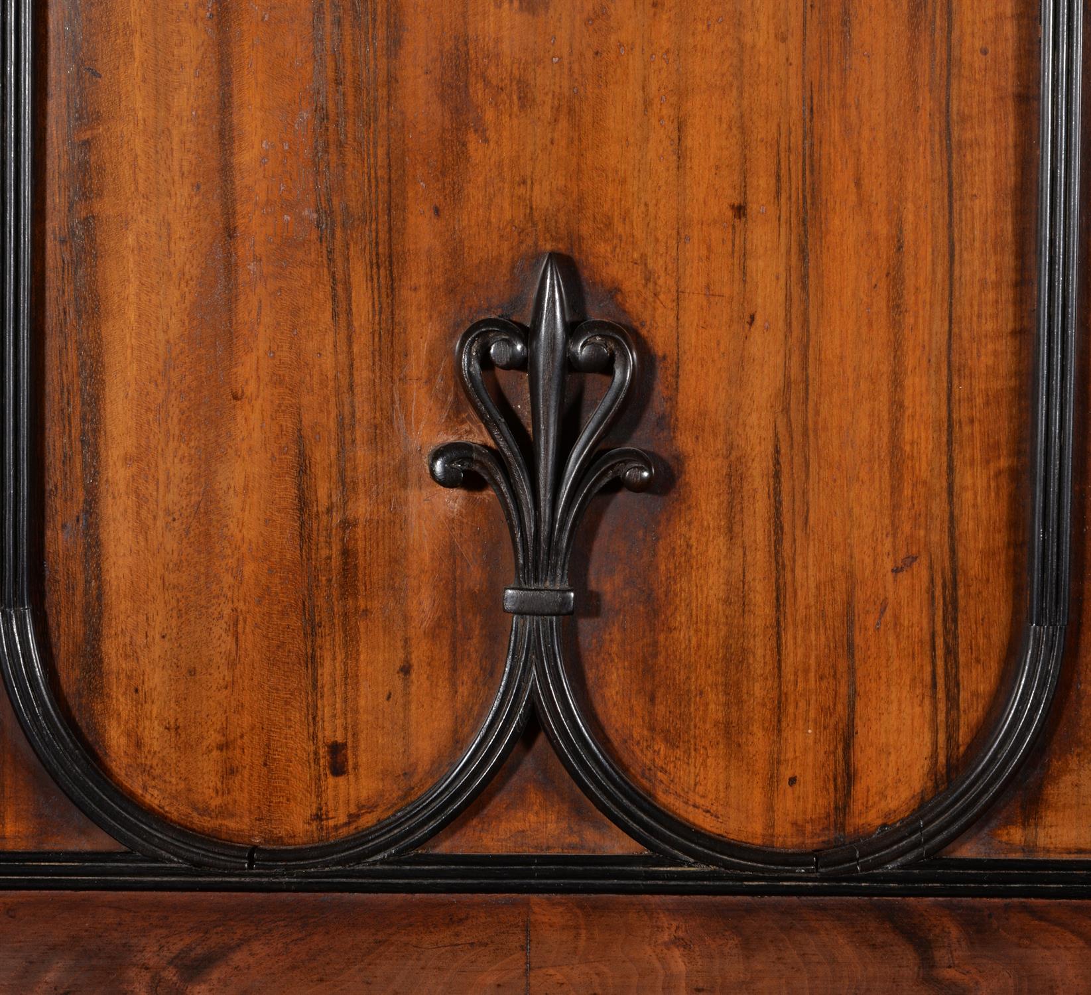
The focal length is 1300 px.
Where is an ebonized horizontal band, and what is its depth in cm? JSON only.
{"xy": [539, 601], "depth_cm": 46.4}
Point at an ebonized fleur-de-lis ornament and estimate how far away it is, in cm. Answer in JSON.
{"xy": [542, 516], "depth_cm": 46.3}
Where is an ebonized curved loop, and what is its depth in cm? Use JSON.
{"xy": [639, 473], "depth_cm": 45.9}
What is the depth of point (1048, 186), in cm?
46.0
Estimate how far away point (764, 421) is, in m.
0.470
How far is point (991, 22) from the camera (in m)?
0.463
